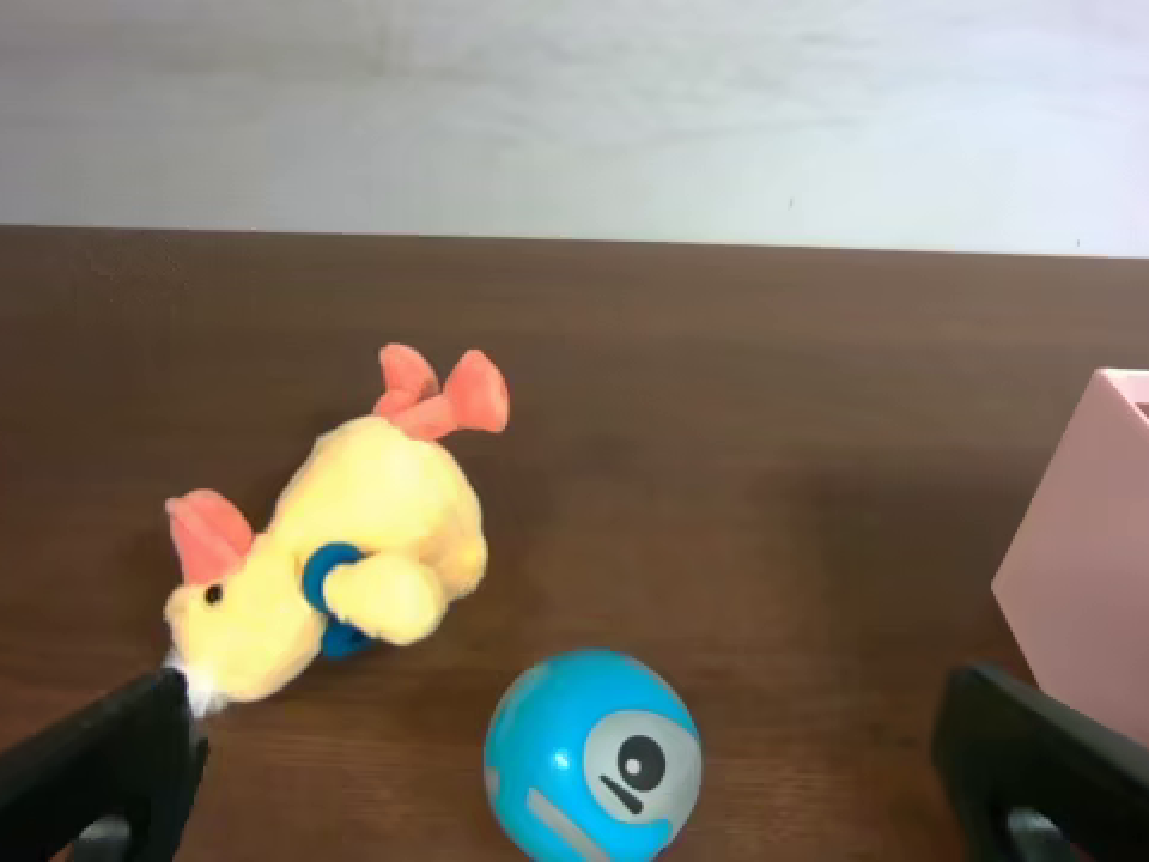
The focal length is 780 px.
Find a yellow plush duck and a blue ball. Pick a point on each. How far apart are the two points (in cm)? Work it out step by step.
Yellow plush duck: pixel (367, 554), depth ≈ 26.0 cm
Blue ball: pixel (590, 762), depth ≈ 18.7 cm
Offset in the image plane ≈ 8.3 cm
Depth offset = 26.0 - 18.7 = 7.3 cm
Total distance = √(offset in the image plane² + depth offset²) = √(8.3² + 7.3²) = 11.1 cm
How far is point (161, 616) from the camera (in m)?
0.291
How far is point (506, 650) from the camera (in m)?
0.281
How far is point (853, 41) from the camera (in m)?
0.515
